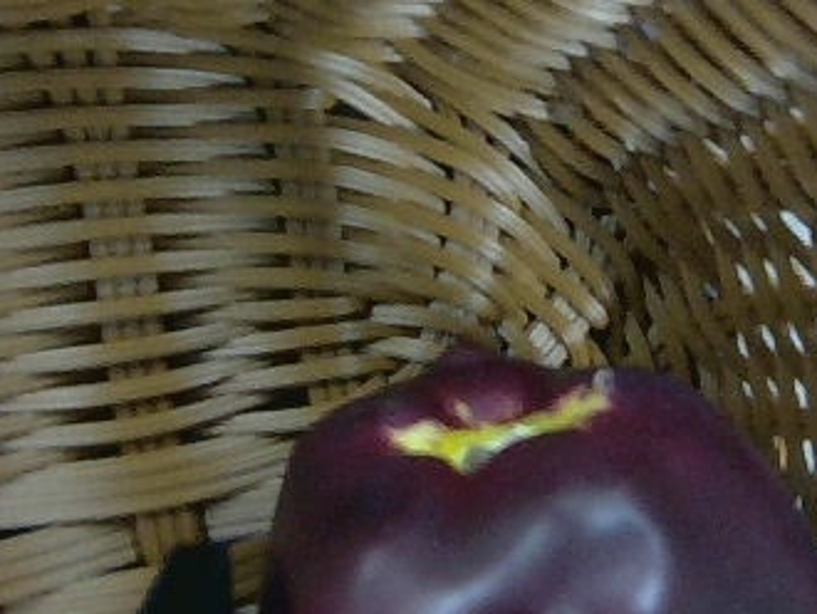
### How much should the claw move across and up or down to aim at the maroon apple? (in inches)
About 0.1 inches to the left and 0.7 inches up.

